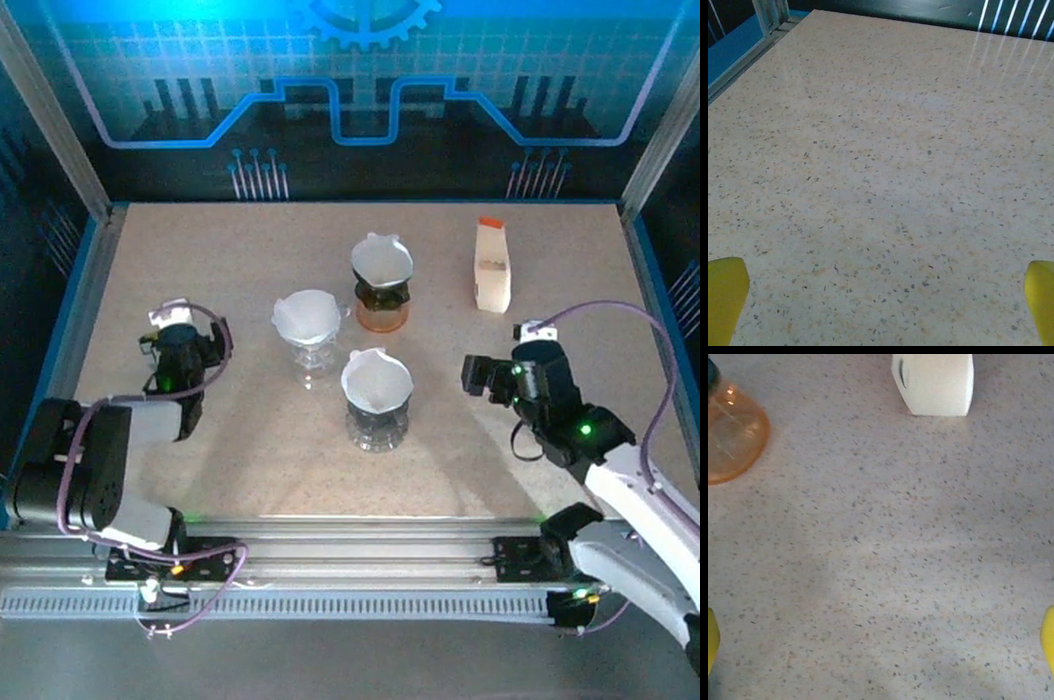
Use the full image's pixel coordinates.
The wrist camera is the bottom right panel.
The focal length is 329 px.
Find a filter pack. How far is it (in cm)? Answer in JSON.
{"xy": [935, 357], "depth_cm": 26.3}
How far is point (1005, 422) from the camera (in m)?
0.295
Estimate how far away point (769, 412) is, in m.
0.355
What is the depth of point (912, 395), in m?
0.288
